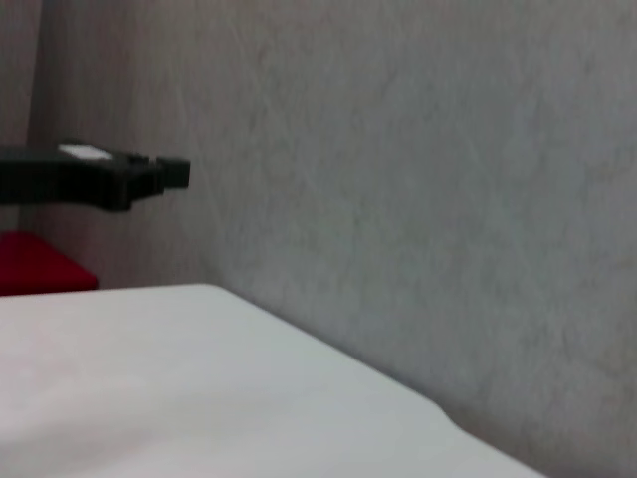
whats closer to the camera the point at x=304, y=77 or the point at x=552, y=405 the point at x=552, y=405
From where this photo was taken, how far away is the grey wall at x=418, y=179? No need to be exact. 26 in
